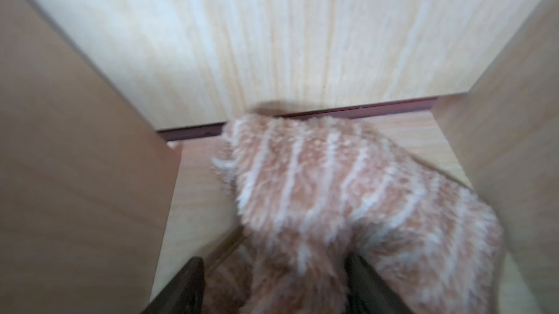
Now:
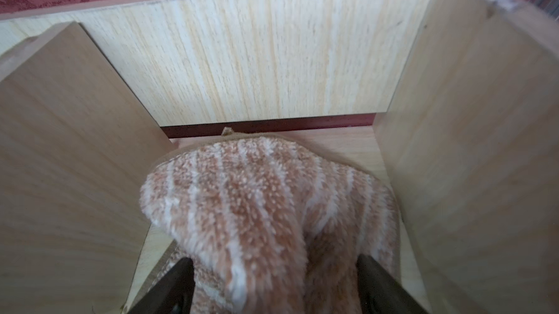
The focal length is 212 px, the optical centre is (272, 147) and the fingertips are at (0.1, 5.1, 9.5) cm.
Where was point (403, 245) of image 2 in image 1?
[507, 276]
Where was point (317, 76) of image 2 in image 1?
[389, 46]
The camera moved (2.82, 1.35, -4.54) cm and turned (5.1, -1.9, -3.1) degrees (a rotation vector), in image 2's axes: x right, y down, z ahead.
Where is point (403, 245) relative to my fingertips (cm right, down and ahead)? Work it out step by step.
Match in image 1: (507, 276)
Lens distortion: small
Without the rotation = (507, 276) rotated by (-5.1, 1.9, 3.1) degrees = (531, 324)
Shift in x = 531 - 403 = 128 px
Pixels from centre = 531 - 272 = 259 px
Depth = (focal length * move right - pixels from centre * move ahead) / shift = (212 * 2.82 - 259 * (-4.54)) / 128 = (597.84 - (-1175.86)) / 128 = 1773.7 / 128 = 13.9 cm
Right of the camera: about 8.6 cm
Down from the camera: about 6.0 cm
Offset = (right, down, depth) - fingertips = (8.6, 6.0, 13.9) - (0.1, 5.1, 9.5) = (8.5, 0.9, 4.4) cm
Between the fingers? no
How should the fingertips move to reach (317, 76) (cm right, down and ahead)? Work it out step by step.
Match in image 1: (389, 46)
Lens distortion: small
Without the rotation = (389, 46) rotated by (-5.1, 1.9, 3.1) degrees = (399, 73)
Shift in x = 399 - 317 = 82 px
Pixels from centre = 399 - 272 = 127 px
Depth = (focal length * move right - pixels from centre * move ahead) / shift = (212 * 2.82 - 127 * (-4.54)) / 82 = (597.84 - (-576.58)) / 82 = 1174.42 / 82 = 14.3 cm
Right of the camera: about 3.0 cm
Down from the camera: about -4.5 cm
Offset = (right, down, depth) - fingertips = (3.0, -4.5, 14.3) - (0.1, 5.1, 9.5) = (2.9, -9.6, 4.8) cm
Between the fingers? no
